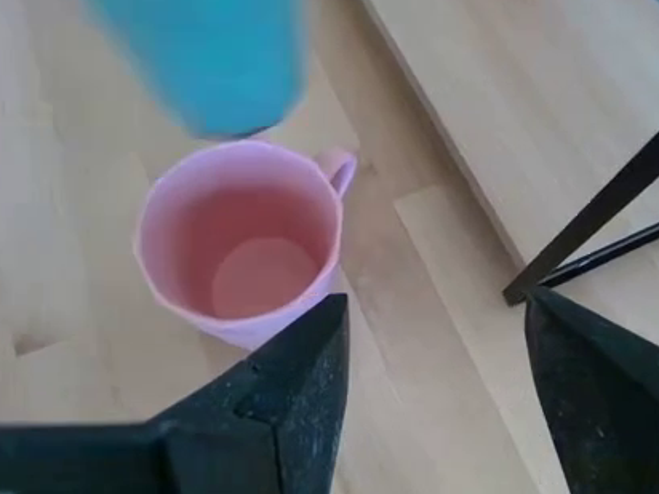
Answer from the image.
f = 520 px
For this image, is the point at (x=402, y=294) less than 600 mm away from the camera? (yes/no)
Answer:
Yes
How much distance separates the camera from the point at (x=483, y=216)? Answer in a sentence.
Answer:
The range from the camera to the point at (x=483, y=216) is 13 in.
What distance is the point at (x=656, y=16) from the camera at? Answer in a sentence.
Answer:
Looking through the camera, the point at (x=656, y=16) is about 13 in away.
